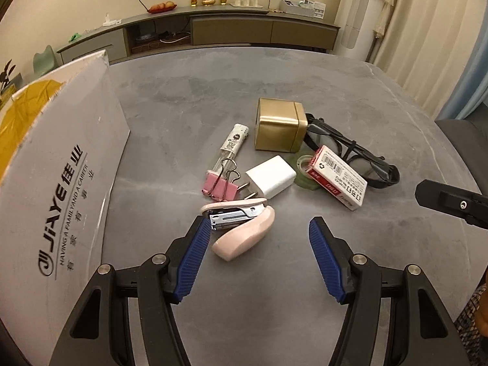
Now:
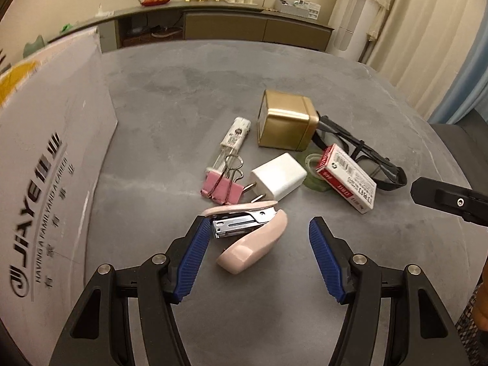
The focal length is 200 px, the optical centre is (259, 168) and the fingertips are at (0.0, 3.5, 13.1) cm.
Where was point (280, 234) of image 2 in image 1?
[268, 227]
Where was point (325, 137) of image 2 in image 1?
[320, 139]
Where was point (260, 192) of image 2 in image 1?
[253, 190]
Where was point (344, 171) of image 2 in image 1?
[332, 171]
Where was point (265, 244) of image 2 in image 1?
[255, 235]
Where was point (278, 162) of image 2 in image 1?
[270, 164]
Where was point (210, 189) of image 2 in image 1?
[209, 189]
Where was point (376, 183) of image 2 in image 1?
[366, 181]
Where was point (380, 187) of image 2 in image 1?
[371, 185]
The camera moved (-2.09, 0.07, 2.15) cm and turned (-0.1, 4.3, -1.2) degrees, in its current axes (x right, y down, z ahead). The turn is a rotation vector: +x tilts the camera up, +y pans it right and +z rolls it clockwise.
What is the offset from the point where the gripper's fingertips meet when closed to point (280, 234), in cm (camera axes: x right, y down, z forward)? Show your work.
In image 1: (268, 227)
Lens distortion: small
With the camera's turn undone = (268, 227) rotated by (0.1, -4.3, 1.2) degrees = (252, 227)
Disparity in x = 252 − 280 = -28 px
Pixels from centre = 252 − 259 = -7 px
Depth = (focal length × move right − pixels from centre × move ahead) ÷ disparity = (200 × (-2.09) − (-7) × 2.15) ÷ (-28) = (-418 − (-15.05)) ÷ (-28) = -402.95 ÷ (-28) = 14.4 cm
Right of the camera ≈ 1.6 cm
Down from the camera ≈ 5.0 cm
From the fingertips = (right, down, depth) − fingertips = (1.6, 5.0, 14.4) − (0.0, 3.5, 13.1) = (1.6, 1.5, 1.3) cm
If I closed now, would that point be between the fingertips? no
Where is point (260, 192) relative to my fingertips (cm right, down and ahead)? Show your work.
In image 1: (253, 190)
Lens distortion: small
With the camera's turn undone = (253, 190) rotated by (0.1, -4.3, 1.2) degrees = (237, 189)
Disparity in x = 237 − 260 = -23 px
Pixels from centre = 237 − 259 = -22 px
Depth = (focal length × move right − pixels from centre × move ahead) ÷ disparity = (200 × (-2.09) − (-22) × 2.15) ÷ (-23) = (-418 − (-47.3)) ÷ (-23) = -370.7 ÷ (-23) = 16.1 cm
Right of the camera = (x − centre x) × depth ÷ focal length = (260 − 259) × 16.1 ÷ 200 = 0.1 cm
Down from the camera = (y − centre y) × depth ÷ focal length = (192 − 168) × 16.1 ÷ 200 = 1.9 cm
From the fingertips = (right, down, depth) − fingertips = (0.1, 1.9, 16.1) − (0.0, 3.5, 13.1) = (0.1, -1.6, 3.0) cm
If I closed now, would that point be between the fingertips? no
